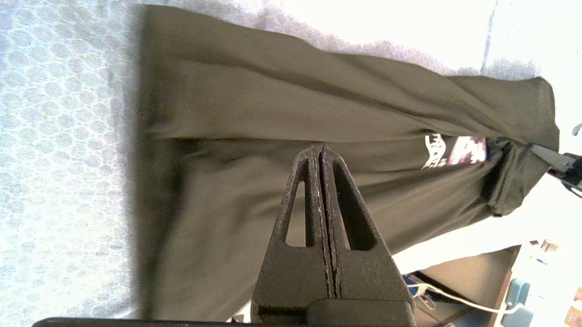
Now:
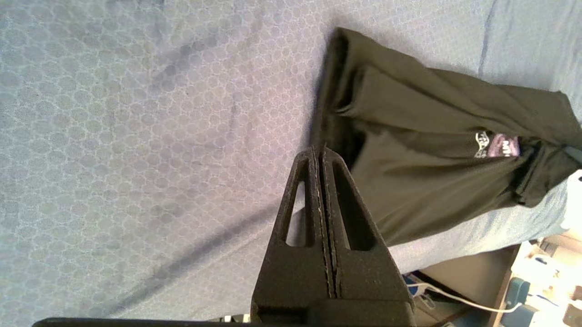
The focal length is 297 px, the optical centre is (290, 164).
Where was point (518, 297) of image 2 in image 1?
[518, 298]
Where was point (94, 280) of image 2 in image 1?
[98, 280]
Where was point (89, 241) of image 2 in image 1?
[93, 241]
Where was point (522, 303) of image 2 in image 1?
[522, 304]
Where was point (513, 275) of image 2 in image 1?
[513, 276]
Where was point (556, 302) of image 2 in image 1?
[557, 303]
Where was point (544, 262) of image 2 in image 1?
[545, 263]
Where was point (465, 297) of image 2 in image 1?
[465, 297]
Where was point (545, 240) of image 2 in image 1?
[546, 241]
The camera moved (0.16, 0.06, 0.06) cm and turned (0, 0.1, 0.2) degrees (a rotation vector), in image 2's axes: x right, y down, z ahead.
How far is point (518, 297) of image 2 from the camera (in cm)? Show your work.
Same point in image 1: (518, 298)
Lens distortion: small
With the camera's turn undone = (518, 298) rotated by (0, -0.1, -0.2) degrees = (518, 297)
Shift in x = 518 - 518 = 0 px, too small to triangulate
Depth by eye ≈ 101.7 cm
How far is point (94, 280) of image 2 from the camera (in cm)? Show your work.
Same point in image 1: (98, 280)
Lens distortion: small
With the camera's turn undone = (98, 280) rotated by (0, -0.1, -0.2) degrees = (98, 281)
Shift in x = 98 - 94 = 4 px, too small to triangulate
Depth by eye ≈ 17.5 cm
